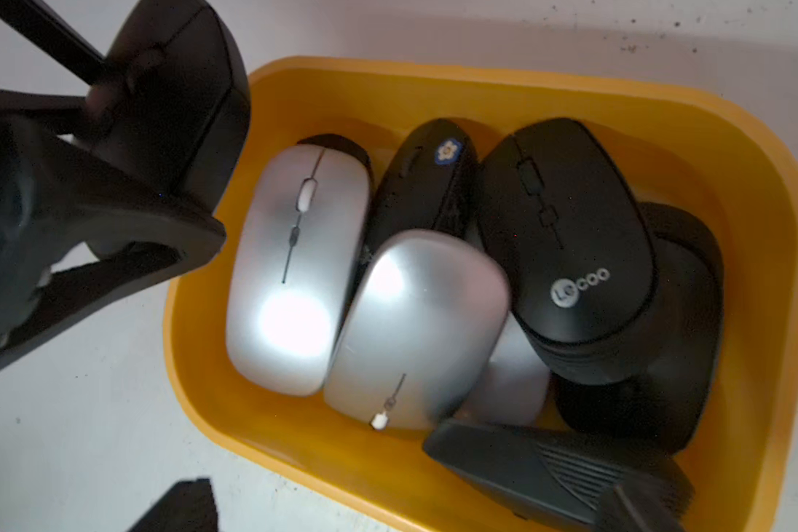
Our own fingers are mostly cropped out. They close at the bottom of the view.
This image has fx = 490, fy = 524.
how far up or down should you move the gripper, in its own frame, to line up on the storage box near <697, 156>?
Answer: The gripper should go 0.029 metres up.
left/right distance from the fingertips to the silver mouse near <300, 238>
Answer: About 0.054 metres to the left.
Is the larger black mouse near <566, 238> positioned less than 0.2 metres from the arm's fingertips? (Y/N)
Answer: Y
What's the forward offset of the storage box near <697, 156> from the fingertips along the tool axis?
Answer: That'd be 0.118 metres.
